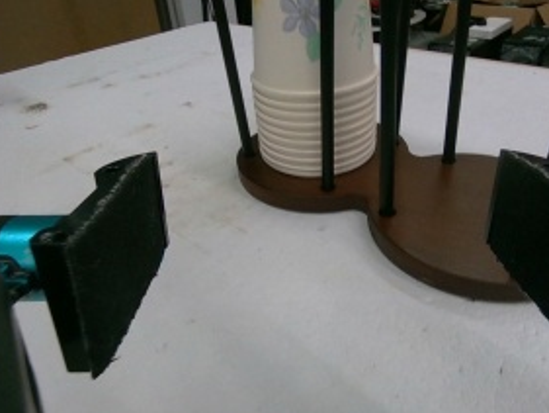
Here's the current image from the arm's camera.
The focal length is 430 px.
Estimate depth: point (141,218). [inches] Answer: 3.8 inches
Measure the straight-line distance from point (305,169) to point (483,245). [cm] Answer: 10.1 centimeters
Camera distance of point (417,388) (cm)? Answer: 14.2 centimeters
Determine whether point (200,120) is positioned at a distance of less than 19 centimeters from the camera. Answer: no
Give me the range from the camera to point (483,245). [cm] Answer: 17.9 centimeters
